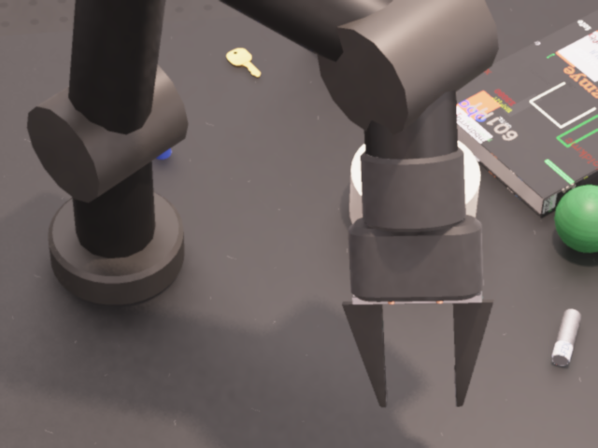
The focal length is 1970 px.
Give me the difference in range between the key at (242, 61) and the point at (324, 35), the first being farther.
1.6 ft

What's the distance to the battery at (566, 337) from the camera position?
5.2 ft

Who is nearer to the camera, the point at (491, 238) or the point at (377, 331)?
The point at (377, 331)

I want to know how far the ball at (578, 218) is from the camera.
5.4 ft

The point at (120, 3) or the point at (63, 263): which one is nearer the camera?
The point at (120, 3)

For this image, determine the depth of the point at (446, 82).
4.4 ft

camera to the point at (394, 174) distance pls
4.4 ft

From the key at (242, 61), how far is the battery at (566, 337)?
1.4 ft

